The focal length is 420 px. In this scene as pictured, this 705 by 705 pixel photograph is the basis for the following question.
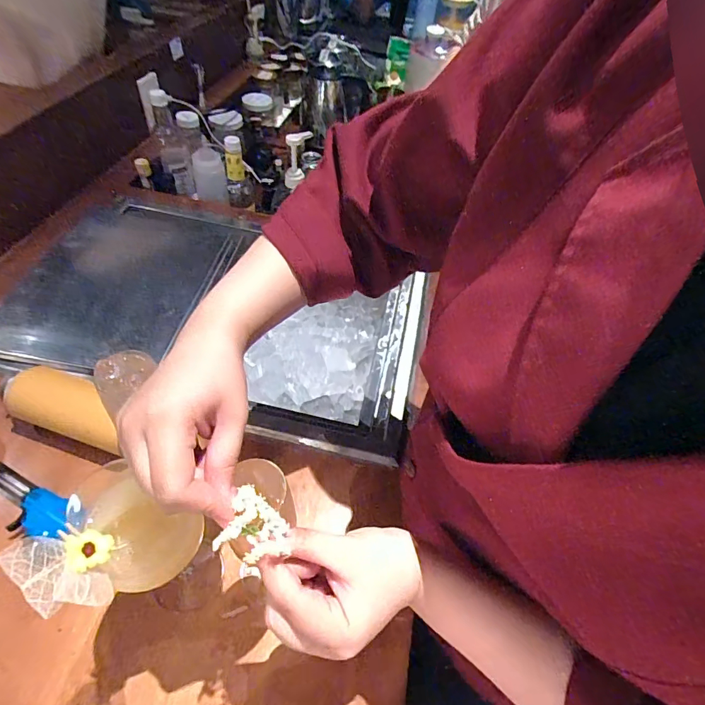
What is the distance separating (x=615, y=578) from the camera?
189 millimetres

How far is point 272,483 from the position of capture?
0.290m

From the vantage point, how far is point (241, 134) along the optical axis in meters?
1.218

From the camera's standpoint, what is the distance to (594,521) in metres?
0.186

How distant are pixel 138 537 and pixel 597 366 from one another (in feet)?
1.061

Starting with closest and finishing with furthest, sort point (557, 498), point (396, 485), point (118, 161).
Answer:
point (557, 498) → point (396, 485) → point (118, 161)

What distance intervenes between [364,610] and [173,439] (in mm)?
156

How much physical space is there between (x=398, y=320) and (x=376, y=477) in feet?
0.993

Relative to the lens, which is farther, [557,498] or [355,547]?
[355,547]

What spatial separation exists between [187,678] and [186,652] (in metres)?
0.021

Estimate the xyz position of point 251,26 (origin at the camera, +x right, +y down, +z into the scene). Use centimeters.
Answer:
(-33.5, -108.6, 139.2)

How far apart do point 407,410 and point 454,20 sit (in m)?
1.935

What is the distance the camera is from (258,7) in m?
1.415

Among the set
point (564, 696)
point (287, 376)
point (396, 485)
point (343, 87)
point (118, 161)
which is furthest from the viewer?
point (343, 87)

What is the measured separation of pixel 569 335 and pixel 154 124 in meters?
1.034

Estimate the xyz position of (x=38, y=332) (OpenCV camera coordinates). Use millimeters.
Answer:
(-454, -29, 604)

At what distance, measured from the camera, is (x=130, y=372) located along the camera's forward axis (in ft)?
1.088

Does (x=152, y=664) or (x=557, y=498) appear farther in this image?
(x=152, y=664)

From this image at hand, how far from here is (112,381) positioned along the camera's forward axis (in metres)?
0.323

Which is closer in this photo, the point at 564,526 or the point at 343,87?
the point at 564,526

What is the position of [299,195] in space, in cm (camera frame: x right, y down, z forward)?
(-4.5, -13.4, 35.6)

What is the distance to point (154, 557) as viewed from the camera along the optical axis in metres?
0.310

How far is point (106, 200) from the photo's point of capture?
0.831m
